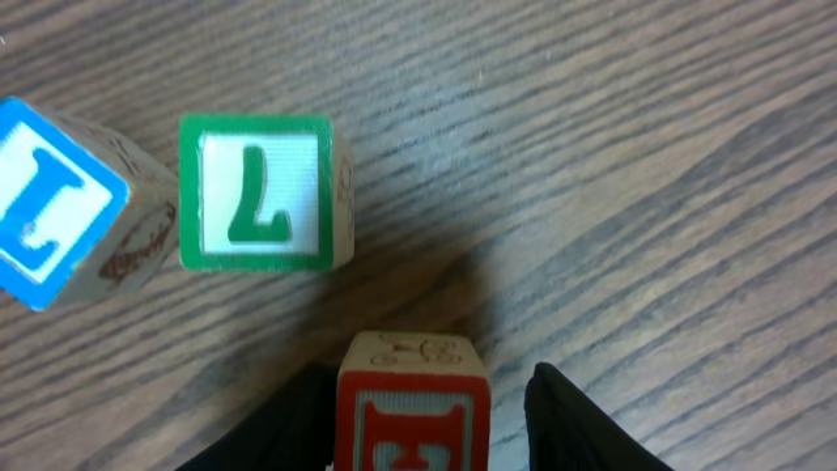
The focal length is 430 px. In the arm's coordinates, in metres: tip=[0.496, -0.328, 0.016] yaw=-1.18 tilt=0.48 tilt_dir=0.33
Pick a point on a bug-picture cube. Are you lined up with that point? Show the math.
Bug-picture cube: at (413, 391)
Spot straight below the gripper: (415, 386)
Gap right in the picture ≈ -0.001 m
Gap up in the picture ≈ 0.006 m
Picture right, in the arm's axes = (cos(yaw), sin(yaw)) = (cos(-1.18), sin(-1.18)) = (0.381, -0.925)
Picture up, in the arm's axes = (-sin(yaw), cos(yaw)) = (0.925, 0.381)
Move = gap right * picture right + gap up * picture up = -0.001 * (0.381, -0.925) + 0.006 * (0.925, 0.381) = (0.005, 0.003) m
Goal = tip + move = (0.496, -0.328) + (0.005, 0.003) = (0.501, -0.325) m
Length of the move = sqrt(0.005^2 + 0.003^2) = 0.006 m
Lined up (within 0.02 m)? 0.006 < 0.02, so yes
